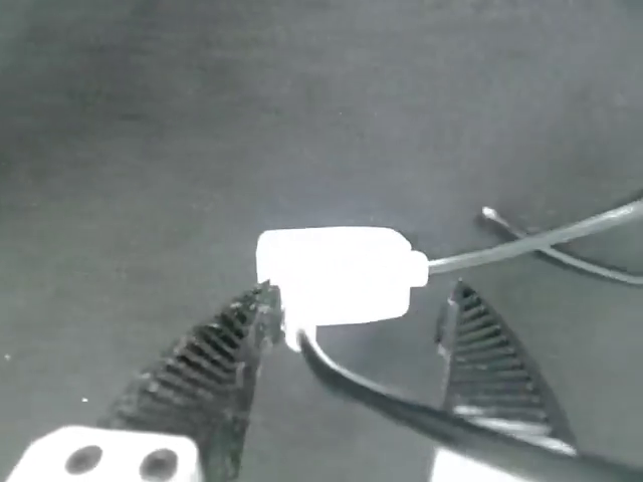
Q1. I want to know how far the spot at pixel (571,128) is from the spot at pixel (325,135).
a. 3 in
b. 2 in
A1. a

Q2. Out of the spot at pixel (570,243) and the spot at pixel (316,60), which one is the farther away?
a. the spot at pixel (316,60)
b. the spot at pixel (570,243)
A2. b

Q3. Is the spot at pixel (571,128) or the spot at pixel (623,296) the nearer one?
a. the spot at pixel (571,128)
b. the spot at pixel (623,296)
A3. a

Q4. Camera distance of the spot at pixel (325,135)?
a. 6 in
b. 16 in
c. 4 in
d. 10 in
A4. a

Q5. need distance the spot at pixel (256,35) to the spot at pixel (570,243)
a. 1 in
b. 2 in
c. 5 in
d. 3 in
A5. c

